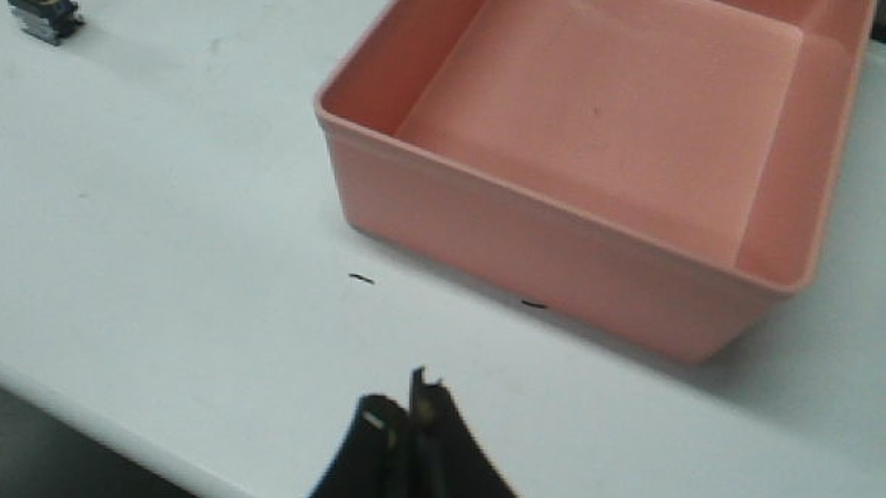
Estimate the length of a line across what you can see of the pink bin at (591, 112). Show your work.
True size ≈ 23.8 cm
Opposite edges: (364, 36), (843, 142)
Size in the image = √((843 - 364)² + (142 - 36)²) = 491 px
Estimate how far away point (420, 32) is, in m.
0.457
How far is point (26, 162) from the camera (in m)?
0.468
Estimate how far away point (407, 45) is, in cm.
44.4
